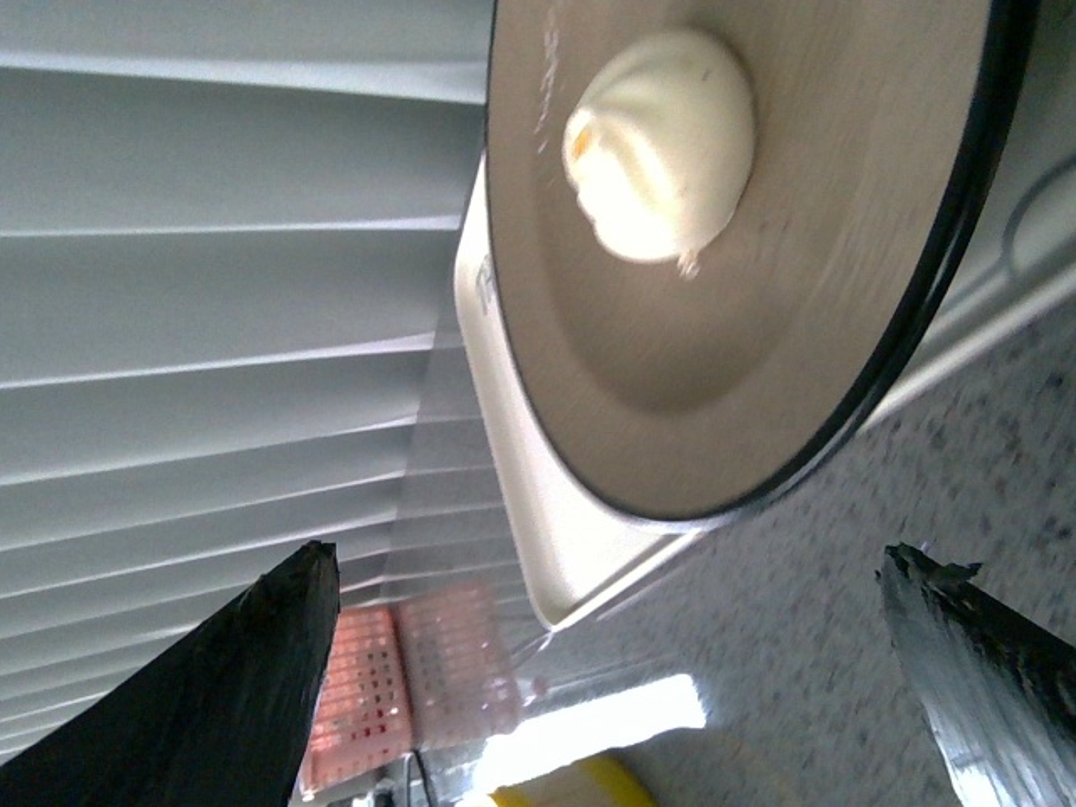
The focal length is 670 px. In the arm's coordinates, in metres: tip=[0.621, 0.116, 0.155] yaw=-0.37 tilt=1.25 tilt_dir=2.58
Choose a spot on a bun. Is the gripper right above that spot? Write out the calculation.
Bun: pixel (659, 142)
Spot straight below the gripper: (1052, 482)
Offset right in the image ~ -0.072 m
Offset up in the image ~ 0.063 m
Image right, in the arm's axes = (cos(yaw), sin(yaw)) = (cos(-0.37), sin(-0.37)) = (0.932, -0.362)
Image up, in the arm's axes = (-sin(yaw), cos(yaw)) = (0.362, 0.932)
Move = offset right * image right + offset up * image up = -0.072 * (0.932, -0.362) + 0.063 * (0.362, 0.932) = (-0.044, 0.085) m
Target = tip + move = (0.621, 0.116) + (-0.044, 0.085) = (0.577, 0.201) m
Distance to move = sqrt((-0.044)**2 + 0.085**2) = 0.096 m
Lined up (within 0.02 m)? 0.096 >= 0.02, so no
